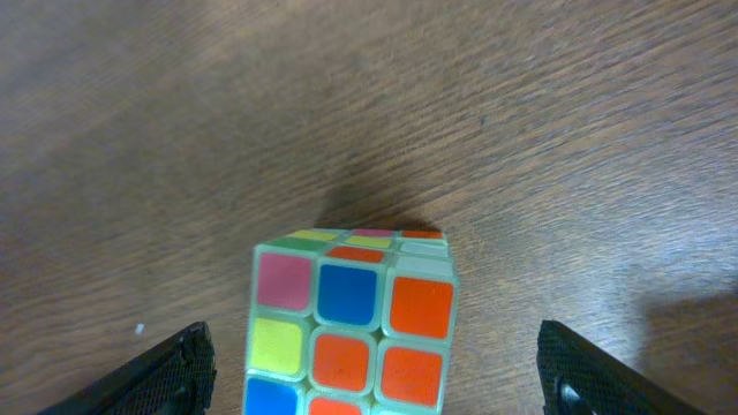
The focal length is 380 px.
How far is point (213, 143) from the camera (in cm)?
16.4
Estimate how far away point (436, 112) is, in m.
0.145
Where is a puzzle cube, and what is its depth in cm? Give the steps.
Pixel: (352, 316)
Edge pixels: (249, 322), (454, 322)
Size in the image = 454 - 249 = 205 px
Actual size ~ 5.6 cm
Depth = focal length * actual size / size in the image = 380 * 5.6 / 205 = 10.4 cm
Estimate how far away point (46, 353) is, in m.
0.193
